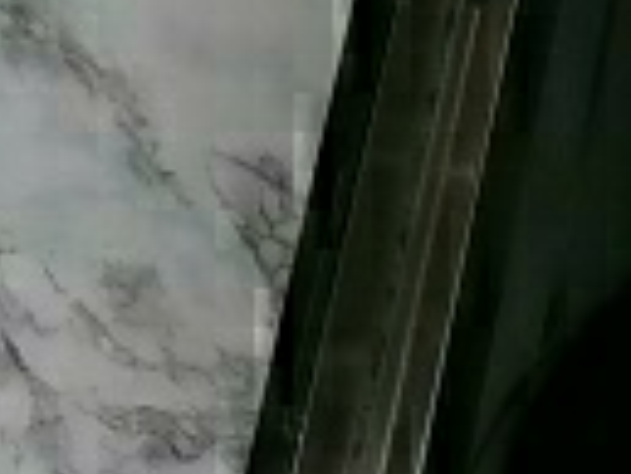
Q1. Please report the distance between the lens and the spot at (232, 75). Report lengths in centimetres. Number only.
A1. 38.8

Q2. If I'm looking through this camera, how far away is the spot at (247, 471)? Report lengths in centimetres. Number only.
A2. 36.5

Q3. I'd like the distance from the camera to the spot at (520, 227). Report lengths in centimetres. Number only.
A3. 36.4

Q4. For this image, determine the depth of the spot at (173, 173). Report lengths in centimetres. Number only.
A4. 38.3

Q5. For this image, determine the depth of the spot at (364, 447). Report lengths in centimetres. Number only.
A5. 34.1

